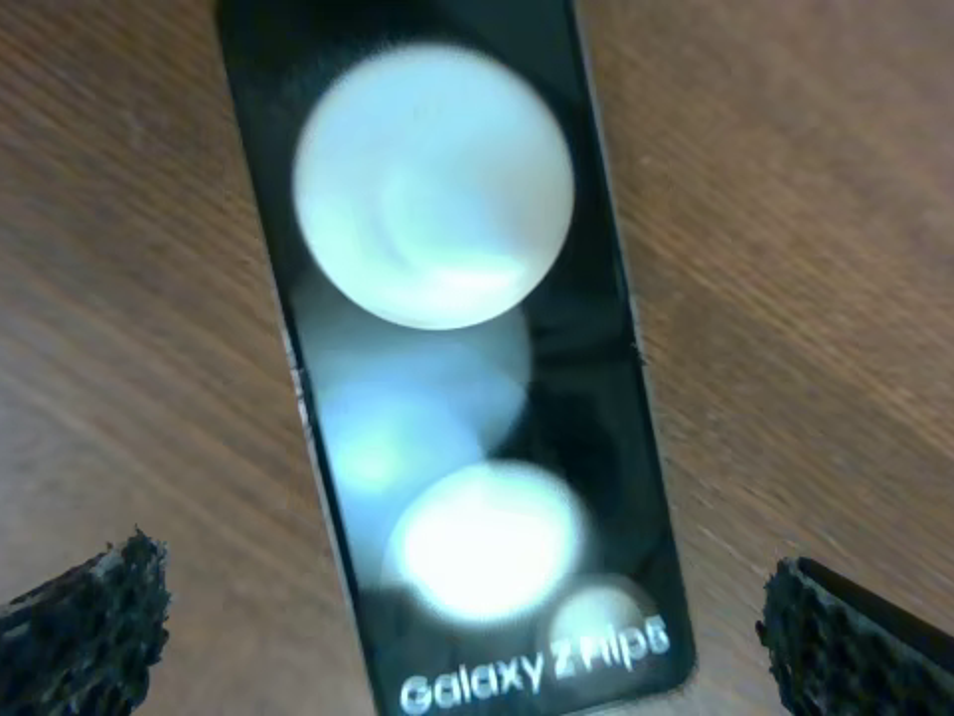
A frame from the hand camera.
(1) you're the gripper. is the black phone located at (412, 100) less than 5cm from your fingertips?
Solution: no
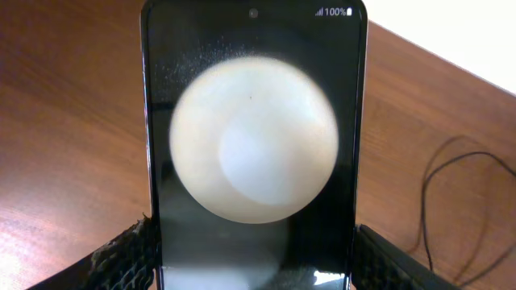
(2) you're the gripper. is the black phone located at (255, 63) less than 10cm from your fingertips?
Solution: yes
